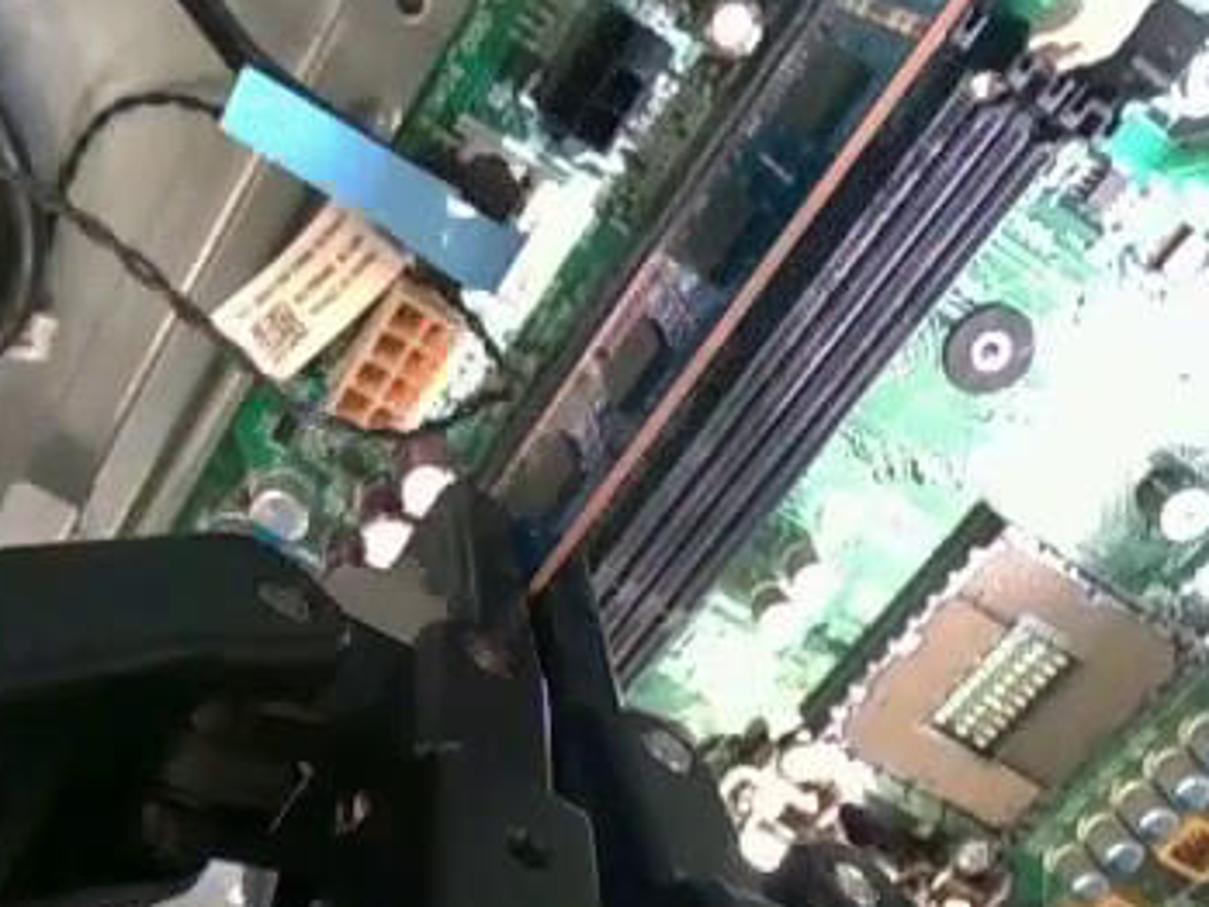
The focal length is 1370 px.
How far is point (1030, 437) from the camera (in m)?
0.185
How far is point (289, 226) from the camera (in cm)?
17.6
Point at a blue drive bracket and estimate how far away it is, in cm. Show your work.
Position in the image: (275, 119)
Opposite edges: (233, 91), (506, 269)
Apparent span = √((506 - 233)² + (269 - 91)²) = 326 px
Real span ≈ 3.5 cm
Depth = focal length · real span / apparent span = 1370 · 3.5 / 326 = 14.7 cm
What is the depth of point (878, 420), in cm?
18.3
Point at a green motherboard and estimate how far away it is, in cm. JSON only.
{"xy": [1144, 624], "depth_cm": 19.7}
